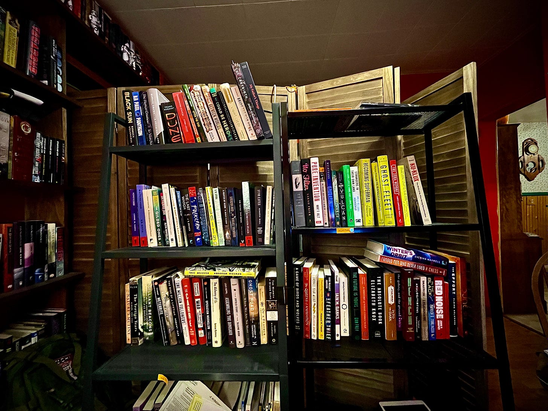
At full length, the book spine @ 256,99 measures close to 24.8 centimetres.
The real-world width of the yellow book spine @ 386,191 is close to 3.4 centimetres.
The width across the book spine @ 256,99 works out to 2.5 centimetres.
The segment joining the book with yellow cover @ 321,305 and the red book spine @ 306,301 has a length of 4.9 centimetres.
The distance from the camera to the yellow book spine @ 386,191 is 103.6 centimetres.
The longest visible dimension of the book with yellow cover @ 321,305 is 23.0 centimetres.
